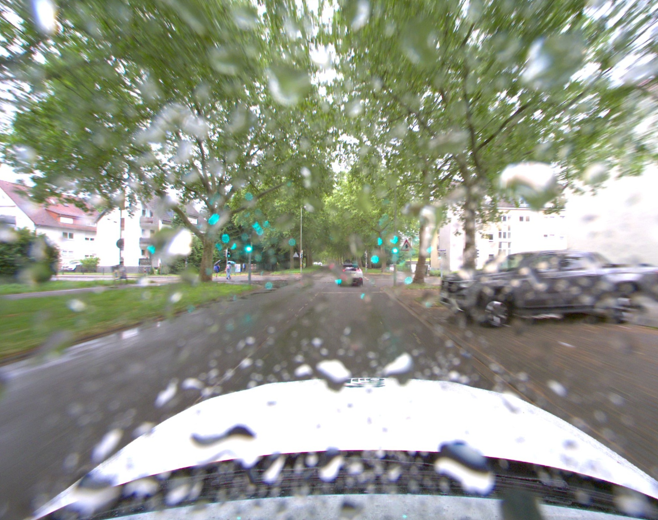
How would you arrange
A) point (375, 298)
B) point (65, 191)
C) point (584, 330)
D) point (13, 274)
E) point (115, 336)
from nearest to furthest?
point (584, 330), point (115, 336), point (375, 298), point (65, 191), point (13, 274)

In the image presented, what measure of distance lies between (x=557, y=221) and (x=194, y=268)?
176ft

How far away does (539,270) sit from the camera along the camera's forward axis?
317 inches

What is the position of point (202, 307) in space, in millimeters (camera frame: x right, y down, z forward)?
(-4588, 1728, 11955)

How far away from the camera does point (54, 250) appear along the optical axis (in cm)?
2545

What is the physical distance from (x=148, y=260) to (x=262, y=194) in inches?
1155

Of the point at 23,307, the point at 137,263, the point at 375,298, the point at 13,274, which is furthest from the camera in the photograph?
the point at 137,263

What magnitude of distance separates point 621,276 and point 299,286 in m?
17.1

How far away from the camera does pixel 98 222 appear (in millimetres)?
46965

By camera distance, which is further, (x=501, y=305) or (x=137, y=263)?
(x=137, y=263)

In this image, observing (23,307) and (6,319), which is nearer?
(6,319)

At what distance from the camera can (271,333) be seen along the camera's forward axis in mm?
7145

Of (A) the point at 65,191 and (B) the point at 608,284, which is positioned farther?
(A) the point at 65,191

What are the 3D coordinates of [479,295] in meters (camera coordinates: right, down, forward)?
(3.72, 0.86, 7.41)

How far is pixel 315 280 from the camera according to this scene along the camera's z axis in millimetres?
28738

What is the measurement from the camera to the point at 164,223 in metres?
45.5

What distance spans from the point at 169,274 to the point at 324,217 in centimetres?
2554

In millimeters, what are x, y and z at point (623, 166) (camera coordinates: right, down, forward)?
(11777, -3693, 11538)

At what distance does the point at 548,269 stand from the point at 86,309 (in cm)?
1263

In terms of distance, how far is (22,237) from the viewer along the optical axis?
77.2 ft

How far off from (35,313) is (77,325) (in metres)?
2.52

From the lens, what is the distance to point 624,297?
697 cm

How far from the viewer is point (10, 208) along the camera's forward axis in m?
48.3
